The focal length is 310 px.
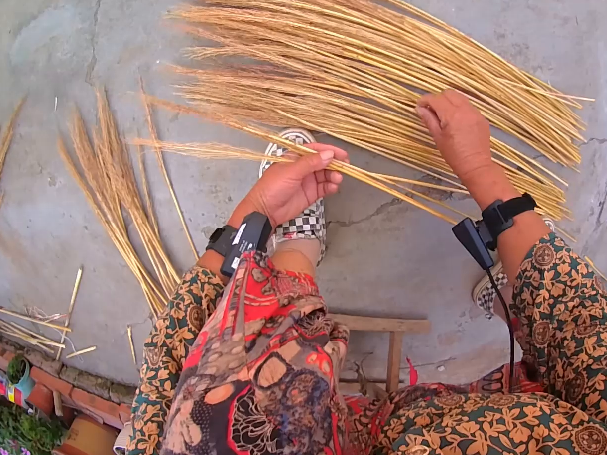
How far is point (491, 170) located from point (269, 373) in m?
0.325

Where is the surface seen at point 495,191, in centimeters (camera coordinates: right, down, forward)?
(21.9, -4.6, 30.2)

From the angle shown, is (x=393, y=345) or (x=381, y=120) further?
(x=393, y=345)

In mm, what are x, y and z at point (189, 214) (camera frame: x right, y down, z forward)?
(-201, -25, 514)

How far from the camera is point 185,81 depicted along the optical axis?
0.408 meters

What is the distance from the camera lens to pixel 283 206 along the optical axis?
38.4 centimetres

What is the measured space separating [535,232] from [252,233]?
0.304m

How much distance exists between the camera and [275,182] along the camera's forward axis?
36.7 cm

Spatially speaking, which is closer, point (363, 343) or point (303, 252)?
point (303, 252)

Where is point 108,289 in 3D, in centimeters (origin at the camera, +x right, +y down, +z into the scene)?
(-45.4, 13.0, 59.2)

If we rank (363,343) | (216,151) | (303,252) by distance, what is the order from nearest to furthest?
(216,151) → (303,252) → (363,343)

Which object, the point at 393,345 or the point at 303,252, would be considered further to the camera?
the point at 393,345

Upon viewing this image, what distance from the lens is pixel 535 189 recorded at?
453mm

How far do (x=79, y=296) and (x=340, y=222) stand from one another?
66.2cm

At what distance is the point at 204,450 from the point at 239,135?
0.424 metres

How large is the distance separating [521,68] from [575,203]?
1.088 ft

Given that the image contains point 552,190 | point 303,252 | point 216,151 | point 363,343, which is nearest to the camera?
point 216,151

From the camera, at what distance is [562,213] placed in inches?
18.62

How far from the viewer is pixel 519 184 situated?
17.68 inches

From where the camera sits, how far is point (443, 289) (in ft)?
1.847

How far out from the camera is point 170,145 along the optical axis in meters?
0.354

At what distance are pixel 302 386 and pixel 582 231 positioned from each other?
74.1cm

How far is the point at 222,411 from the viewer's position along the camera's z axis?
0.452ft
